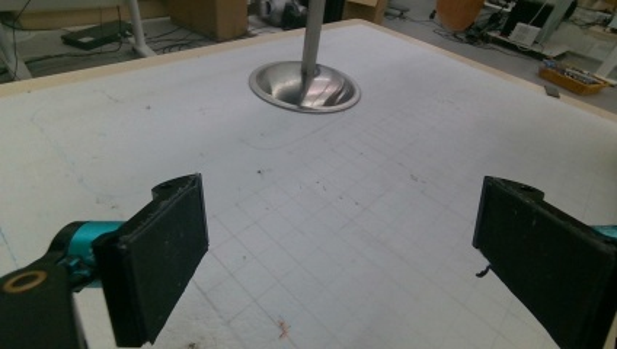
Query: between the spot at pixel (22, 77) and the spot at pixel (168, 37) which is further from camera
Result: The spot at pixel (168, 37).
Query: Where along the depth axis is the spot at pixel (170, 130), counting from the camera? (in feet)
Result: 1.0 feet.
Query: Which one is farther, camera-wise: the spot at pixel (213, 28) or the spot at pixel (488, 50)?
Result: The spot at pixel (488, 50).
